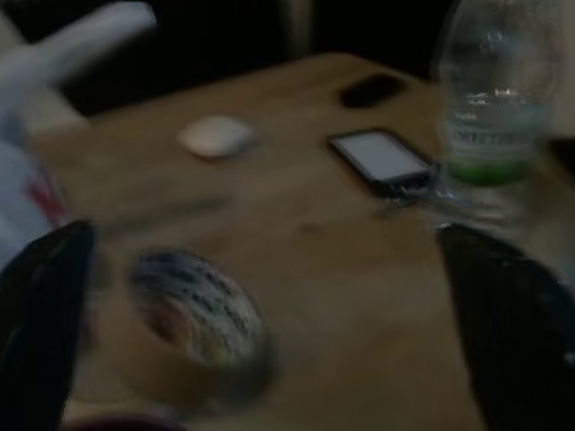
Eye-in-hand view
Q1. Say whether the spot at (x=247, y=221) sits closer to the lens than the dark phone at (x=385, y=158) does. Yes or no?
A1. Yes.

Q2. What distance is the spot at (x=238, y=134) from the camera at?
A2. Approx. 51.4 cm.

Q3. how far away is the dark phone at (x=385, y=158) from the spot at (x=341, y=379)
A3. Approx. 23.2 cm.

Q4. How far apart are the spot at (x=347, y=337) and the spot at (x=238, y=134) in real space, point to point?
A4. Approx. 23.2 cm.

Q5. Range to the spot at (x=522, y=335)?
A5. Approx. 8.4 cm.

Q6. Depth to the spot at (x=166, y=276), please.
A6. Approx. 32.9 cm.

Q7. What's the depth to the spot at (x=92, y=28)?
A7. Approx. 32.2 cm.

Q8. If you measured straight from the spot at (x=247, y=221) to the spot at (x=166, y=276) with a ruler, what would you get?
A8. Approx. 11.7 cm.

